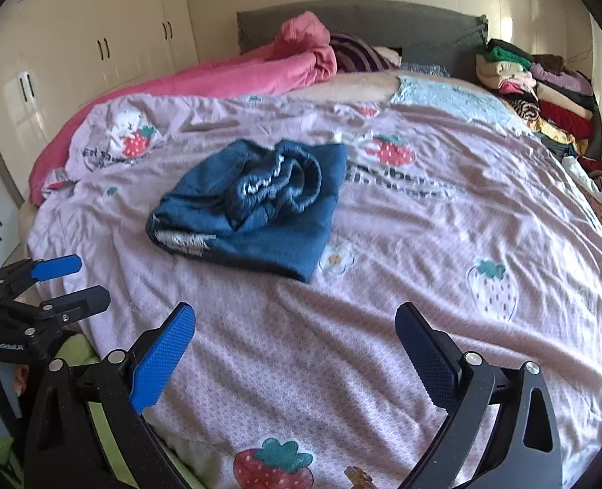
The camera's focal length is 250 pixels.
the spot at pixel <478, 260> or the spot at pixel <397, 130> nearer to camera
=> the spot at pixel <478, 260>
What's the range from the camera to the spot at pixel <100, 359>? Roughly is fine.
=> 16 centimetres
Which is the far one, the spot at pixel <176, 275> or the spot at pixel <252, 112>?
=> the spot at pixel <252, 112>
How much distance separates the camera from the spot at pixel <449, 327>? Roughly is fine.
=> 16 centimetres
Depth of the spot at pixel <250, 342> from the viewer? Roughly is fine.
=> 17 centimetres
